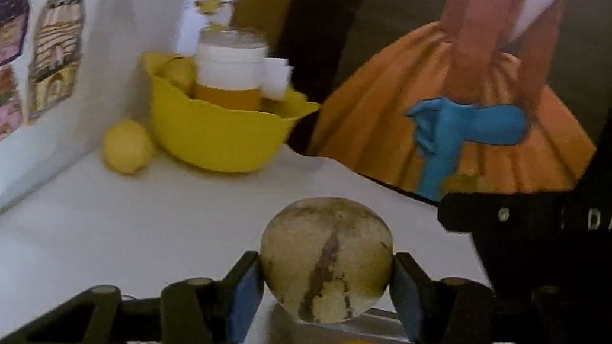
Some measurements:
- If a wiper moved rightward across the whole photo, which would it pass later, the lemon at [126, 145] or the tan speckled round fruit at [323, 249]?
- the tan speckled round fruit
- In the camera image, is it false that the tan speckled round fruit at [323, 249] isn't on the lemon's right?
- yes
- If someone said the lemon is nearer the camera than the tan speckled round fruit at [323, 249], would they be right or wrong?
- wrong
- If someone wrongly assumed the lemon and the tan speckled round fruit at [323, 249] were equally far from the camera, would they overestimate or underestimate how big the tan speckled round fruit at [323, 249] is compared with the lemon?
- overestimate
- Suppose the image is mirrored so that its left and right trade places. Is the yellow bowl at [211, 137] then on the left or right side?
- right
